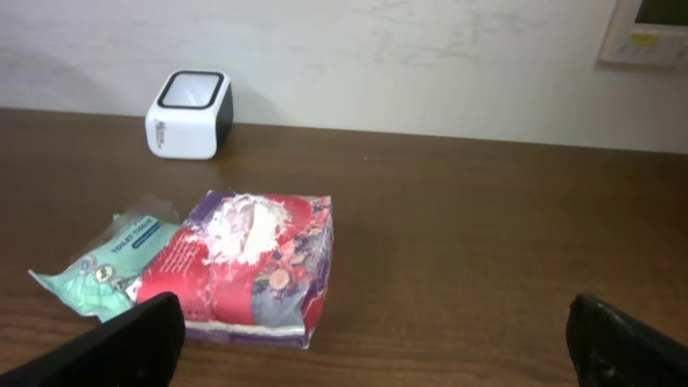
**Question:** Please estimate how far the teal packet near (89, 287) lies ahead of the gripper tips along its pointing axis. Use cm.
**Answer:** 13.0 cm along the approach axis.

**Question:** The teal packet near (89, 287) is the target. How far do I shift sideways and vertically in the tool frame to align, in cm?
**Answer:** Shift 19.5 cm left and 10.7 cm down.

